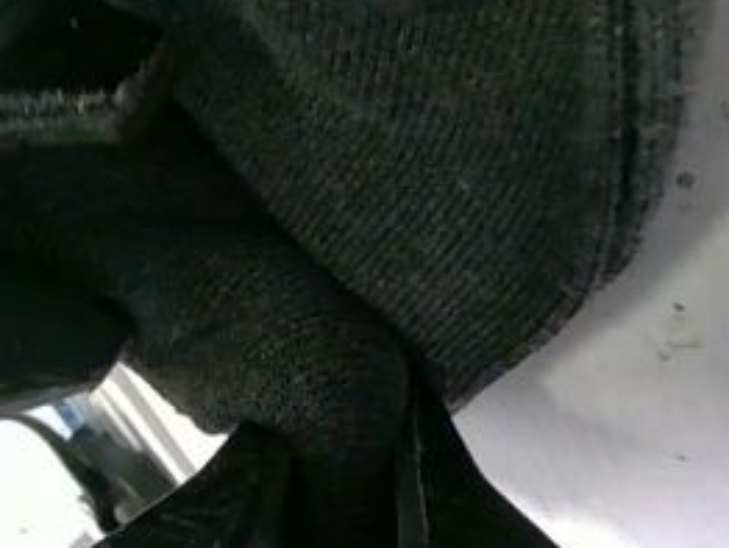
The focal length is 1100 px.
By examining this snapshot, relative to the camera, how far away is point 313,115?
4.56 inches

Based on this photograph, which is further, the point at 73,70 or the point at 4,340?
the point at 4,340

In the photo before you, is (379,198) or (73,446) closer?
(379,198)

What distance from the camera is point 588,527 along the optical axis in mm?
148

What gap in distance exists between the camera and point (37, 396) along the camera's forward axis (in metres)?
0.130

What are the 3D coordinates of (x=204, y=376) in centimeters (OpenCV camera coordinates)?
(-1.9, 1.2, 13.3)

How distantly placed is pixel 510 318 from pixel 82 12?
0.054 m

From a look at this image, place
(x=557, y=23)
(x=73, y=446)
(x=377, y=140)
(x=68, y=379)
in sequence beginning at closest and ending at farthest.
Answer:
(x=557, y=23) < (x=377, y=140) < (x=68, y=379) < (x=73, y=446)

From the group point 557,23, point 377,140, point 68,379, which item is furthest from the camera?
point 68,379

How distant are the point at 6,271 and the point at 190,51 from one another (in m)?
0.039

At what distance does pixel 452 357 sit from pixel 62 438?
0.267m

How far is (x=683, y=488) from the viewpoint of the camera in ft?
0.409

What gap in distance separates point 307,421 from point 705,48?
0.062 metres

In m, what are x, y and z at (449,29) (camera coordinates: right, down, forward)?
(0.008, -0.022, 0.096)

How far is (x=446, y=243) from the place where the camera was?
113 millimetres

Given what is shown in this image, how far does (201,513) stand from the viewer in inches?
3.83

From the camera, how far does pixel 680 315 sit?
10.5cm

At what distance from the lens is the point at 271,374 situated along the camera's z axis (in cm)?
12.6

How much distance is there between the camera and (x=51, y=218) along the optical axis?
14.0cm

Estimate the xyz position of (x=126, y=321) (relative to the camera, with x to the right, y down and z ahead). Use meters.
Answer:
(-0.030, 0.006, 0.140)

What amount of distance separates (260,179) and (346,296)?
0.017m

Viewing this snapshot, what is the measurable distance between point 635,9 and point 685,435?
5.6 centimetres

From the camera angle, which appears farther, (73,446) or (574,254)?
(73,446)
